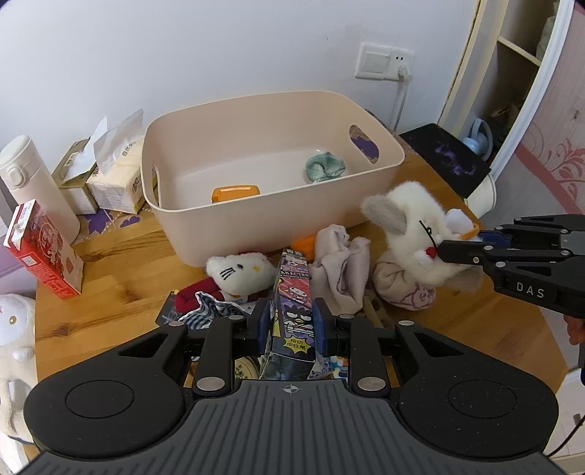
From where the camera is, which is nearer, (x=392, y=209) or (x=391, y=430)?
(x=391, y=430)

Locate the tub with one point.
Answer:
[270, 182]

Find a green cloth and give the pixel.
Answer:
[325,166]

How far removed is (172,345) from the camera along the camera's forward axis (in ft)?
0.260

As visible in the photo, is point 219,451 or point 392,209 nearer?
point 219,451

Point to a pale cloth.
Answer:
(339, 259)

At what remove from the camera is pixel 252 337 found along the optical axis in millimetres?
101

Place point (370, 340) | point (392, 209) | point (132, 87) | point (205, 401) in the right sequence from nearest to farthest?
point (205, 401), point (370, 340), point (392, 209), point (132, 87)

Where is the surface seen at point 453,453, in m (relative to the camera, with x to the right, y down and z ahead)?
(0.032, 0.041, 0.035)

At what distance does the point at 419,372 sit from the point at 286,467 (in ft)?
0.147

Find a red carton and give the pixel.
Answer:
(40, 251)

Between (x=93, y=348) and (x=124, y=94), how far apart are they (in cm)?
39.4

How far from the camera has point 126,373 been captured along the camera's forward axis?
5.9 centimetres

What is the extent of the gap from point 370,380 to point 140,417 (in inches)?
2.26

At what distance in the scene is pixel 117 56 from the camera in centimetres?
28.1

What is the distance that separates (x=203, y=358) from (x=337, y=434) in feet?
0.150

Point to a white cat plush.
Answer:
(238, 270)

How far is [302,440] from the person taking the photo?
0.045 metres

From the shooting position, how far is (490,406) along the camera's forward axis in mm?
44

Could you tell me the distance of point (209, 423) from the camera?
48mm

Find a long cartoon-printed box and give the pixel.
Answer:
[292,292]

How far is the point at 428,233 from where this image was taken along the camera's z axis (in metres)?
0.221

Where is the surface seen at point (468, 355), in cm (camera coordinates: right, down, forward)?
(5.5, 3.3, 6.7)
